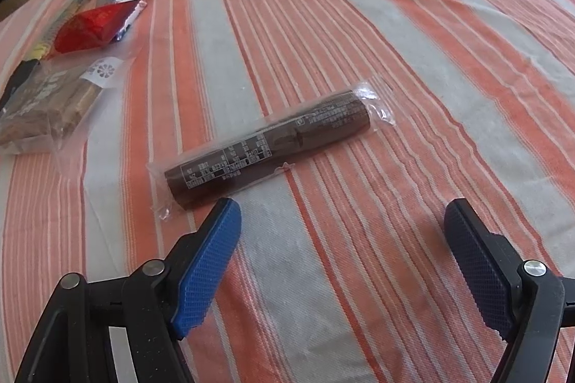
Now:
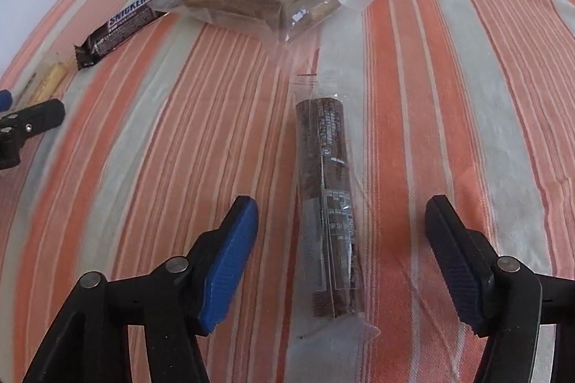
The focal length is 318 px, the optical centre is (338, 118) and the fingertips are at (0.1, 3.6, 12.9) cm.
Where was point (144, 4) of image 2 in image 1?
out of view
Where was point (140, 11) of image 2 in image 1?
out of view
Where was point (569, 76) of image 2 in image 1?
[353, 70]
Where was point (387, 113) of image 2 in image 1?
[138, 202]
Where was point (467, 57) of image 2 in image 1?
[219, 102]
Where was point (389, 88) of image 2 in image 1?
[139, 171]
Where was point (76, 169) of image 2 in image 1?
out of view
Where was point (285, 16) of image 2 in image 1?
[55, 127]
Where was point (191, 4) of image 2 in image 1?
[2, 142]
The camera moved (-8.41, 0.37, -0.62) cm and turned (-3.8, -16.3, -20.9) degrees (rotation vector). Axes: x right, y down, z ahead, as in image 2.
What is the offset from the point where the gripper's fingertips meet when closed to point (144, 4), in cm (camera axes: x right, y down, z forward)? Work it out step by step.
In image 1: out of view, so can't triangulate
Depth by eye ≈ 19.6 cm
Right of the camera ≈ -14.6 cm
Down from the camera ≈ -8.6 cm
Offset = (right, down, depth) - fingertips = (-14.6, -8.6, 19.6) - (0.1, 3.6, 12.9) = (-14.7, -12.2, 6.7) cm
Is that point where the fingertips would close? no
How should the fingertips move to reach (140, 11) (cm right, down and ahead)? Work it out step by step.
In image 1: out of view, so can't triangulate
Depth by eye ≈ 19.5 cm
Right of the camera ≈ -14.8 cm
Down from the camera ≈ -8.1 cm
Offset = (right, down, depth) - fingertips = (-14.8, -8.1, 19.5) - (0.1, 3.6, 12.9) = (-14.9, -11.7, 6.6) cm
Is that point where the fingertips would close? no
